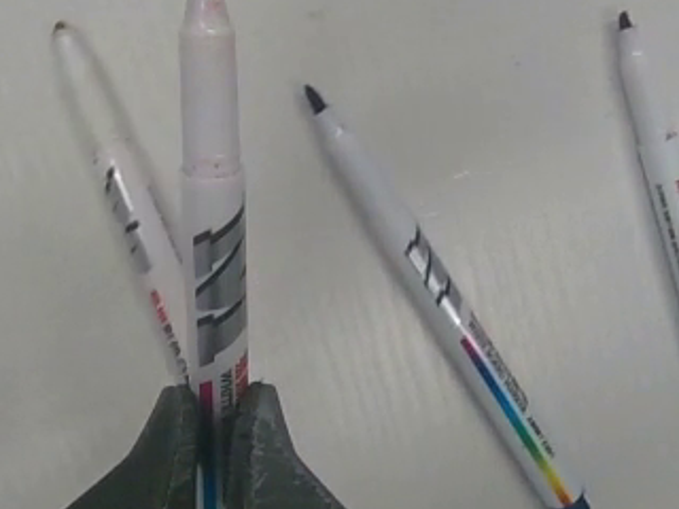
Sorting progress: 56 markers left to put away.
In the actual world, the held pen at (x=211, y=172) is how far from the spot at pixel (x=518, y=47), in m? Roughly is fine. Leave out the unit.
0.12
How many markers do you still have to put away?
56 markers
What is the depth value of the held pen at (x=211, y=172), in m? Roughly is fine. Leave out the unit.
0.12
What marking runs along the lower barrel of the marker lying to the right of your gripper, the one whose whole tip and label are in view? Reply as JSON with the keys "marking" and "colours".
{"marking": "rainbow stripe", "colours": ["red", "blue", "green", "yellow", "orange"]}
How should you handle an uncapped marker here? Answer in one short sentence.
Grip it gently by the barrel and keep the exposed tip from touching anything you don't want marked.
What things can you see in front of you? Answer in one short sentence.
I see four white markers on a pale surface, one of them between my dark gripper fingers.
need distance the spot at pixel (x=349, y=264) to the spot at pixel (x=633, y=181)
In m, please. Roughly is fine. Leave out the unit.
0.08
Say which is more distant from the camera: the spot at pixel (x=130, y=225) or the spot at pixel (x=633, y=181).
spot at pixel (x=633, y=181)
